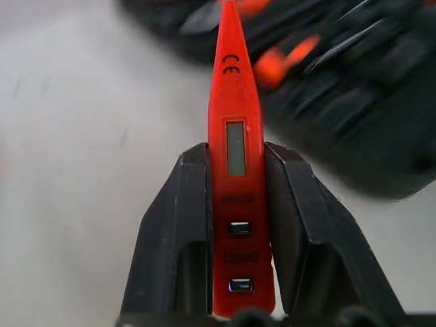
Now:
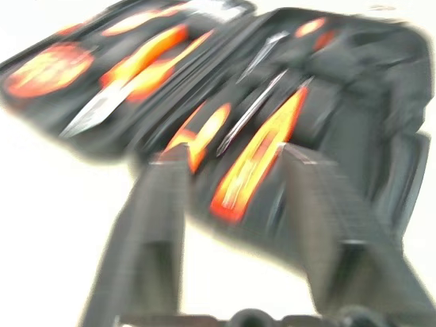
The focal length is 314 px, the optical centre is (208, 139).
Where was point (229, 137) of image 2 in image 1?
[314, 64]
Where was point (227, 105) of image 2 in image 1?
[319, 37]
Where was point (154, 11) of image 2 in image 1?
out of view
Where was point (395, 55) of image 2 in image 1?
out of view
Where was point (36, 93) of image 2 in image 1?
out of view
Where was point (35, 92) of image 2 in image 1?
out of view
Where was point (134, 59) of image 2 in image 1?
out of view
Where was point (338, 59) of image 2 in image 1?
out of view
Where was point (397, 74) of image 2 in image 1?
out of view
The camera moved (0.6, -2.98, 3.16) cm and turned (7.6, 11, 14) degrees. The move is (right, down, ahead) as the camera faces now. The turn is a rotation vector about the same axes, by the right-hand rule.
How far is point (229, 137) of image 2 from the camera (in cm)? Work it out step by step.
Match in image 1: (314, 64)
Lens distortion: small
Without the rotation = (314, 64) rotated by (-7.6, -11, -14) degrees = (234, 94)
Shift in y = 94 - 137 = -43 px
Pixels from centre = 94 - 139 = -45 px
Depth = (focal length * move down - pixels from centre * move ahead) / shift = (314 * (-2.98) - (-45) * 3.16) / (-43) = (-935.72 - (-142.2)) / (-43) = -793.52 / (-43) = 18.5 cm
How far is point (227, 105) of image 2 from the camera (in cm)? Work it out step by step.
Match in image 1: (319, 37)
Lens distortion: small
Without the rotation = (319, 37) rotated by (-7.6, -11, -14) degrees = (232, 69)
Shift in y = 69 - 105 = -36 px
Pixels from centre = 69 - 139 = -70 px
Depth = (focal length * move down - pixels from centre * move ahead) / shift = (314 * (-2.98) - (-70) * 3.16) / (-36) = (-935.72 - (-221.2)) / (-36) = -714.52 / (-36) = 19.8 cm
